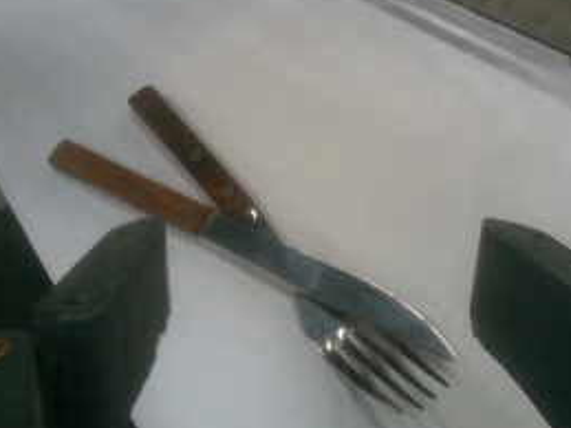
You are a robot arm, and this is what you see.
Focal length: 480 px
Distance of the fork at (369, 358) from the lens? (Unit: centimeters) 16.7 centimeters
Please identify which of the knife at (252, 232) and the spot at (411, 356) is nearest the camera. the spot at (411, 356)
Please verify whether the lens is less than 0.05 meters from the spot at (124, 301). nope
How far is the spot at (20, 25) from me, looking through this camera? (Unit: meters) 0.317 meters
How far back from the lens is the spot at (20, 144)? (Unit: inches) 10.0 inches
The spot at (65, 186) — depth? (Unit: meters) 0.234 meters
